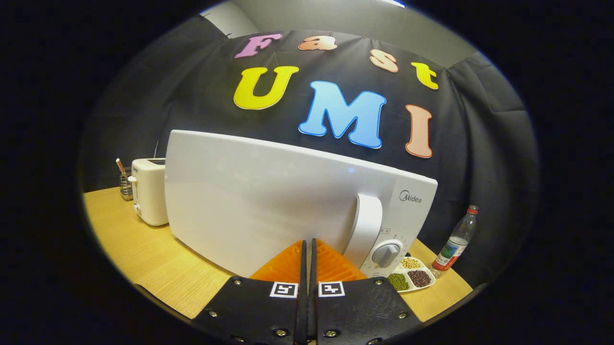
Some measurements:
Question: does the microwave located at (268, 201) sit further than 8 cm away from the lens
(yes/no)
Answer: yes

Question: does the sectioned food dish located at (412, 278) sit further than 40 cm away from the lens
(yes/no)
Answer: no

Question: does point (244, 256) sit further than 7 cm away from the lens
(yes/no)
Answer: yes

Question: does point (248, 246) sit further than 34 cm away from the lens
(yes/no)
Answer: no

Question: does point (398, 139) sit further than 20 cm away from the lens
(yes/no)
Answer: yes

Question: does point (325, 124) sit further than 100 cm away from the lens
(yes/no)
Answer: no

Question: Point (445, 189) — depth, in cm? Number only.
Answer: 54.5

